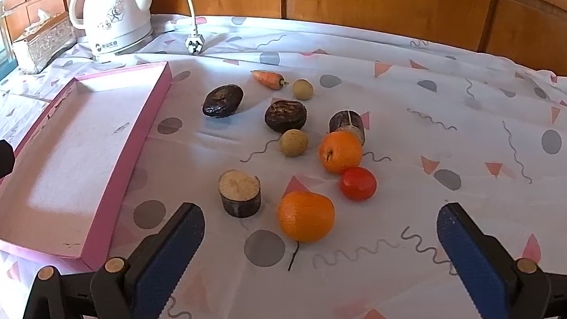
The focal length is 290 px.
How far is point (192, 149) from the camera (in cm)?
26.9
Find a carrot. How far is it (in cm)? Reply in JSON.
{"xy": [267, 79], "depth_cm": 36.7}
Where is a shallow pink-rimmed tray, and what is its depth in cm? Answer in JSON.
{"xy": [141, 121], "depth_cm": 26.0}
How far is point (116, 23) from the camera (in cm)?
41.4
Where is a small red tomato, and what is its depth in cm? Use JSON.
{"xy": [358, 182], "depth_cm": 23.1}
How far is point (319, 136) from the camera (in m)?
0.30
